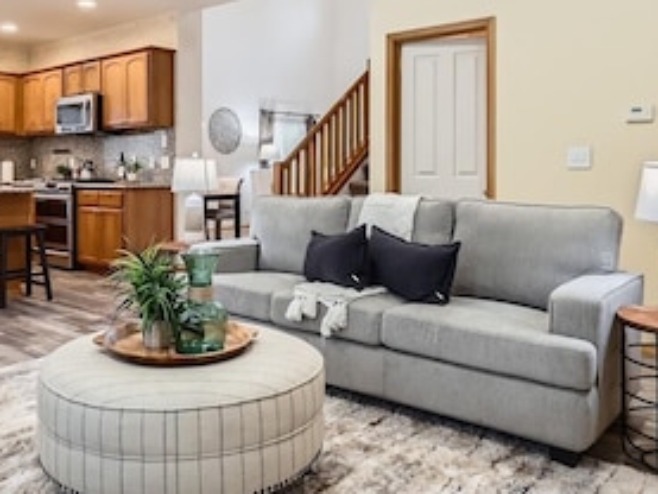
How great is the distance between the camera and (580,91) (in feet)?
14.2

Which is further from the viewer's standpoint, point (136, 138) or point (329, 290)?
point (136, 138)

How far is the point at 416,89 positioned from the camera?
523 cm

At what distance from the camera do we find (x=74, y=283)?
20.2 ft

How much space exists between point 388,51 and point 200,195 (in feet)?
6.43

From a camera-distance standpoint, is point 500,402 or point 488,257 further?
point 488,257

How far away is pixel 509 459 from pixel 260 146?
6.49 m

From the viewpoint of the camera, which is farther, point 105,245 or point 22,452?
point 105,245

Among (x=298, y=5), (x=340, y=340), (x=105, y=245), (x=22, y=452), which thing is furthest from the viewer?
(x=298, y=5)

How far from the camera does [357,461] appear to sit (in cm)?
265

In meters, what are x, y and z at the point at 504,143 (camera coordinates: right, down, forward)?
(1.14, -0.70, 4.65)

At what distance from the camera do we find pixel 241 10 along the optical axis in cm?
817

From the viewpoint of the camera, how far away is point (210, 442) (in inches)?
77.5

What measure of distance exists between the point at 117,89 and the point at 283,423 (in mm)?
5784

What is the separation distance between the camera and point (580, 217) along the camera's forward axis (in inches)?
128

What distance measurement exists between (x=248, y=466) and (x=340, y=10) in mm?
9008

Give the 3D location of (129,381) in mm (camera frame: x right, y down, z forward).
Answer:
(-612, 400, 2090)

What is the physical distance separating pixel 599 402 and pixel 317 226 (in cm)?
174

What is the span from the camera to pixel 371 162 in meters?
5.30

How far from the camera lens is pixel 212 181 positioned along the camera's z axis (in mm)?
5183

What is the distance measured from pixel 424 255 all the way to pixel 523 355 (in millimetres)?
684

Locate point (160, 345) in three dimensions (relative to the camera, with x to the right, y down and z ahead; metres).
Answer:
(-0.57, 0.32, 2.31)

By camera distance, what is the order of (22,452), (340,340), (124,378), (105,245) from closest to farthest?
(124,378)
(22,452)
(340,340)
(105,245)
